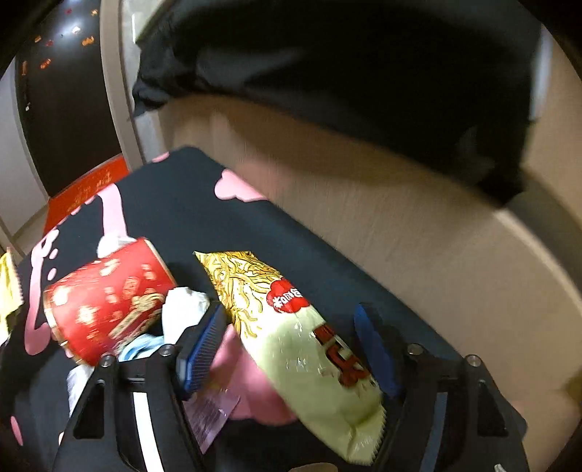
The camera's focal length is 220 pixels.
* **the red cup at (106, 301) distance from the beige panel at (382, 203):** 7 inches.
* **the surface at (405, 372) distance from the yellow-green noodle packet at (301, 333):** 2 inches.
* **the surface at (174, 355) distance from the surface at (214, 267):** 3 inches.
